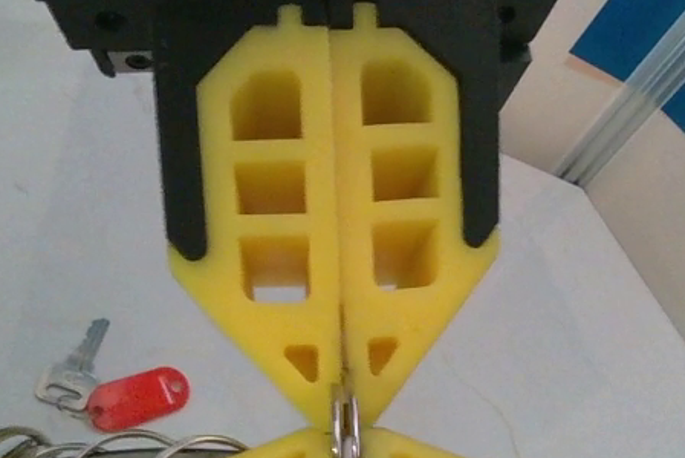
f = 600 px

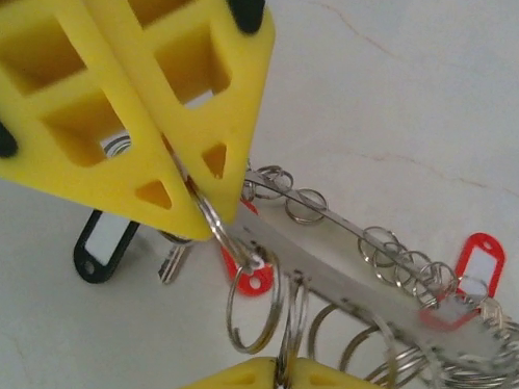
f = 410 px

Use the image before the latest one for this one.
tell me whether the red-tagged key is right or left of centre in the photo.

left

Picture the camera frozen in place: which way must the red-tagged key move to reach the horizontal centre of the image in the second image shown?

left

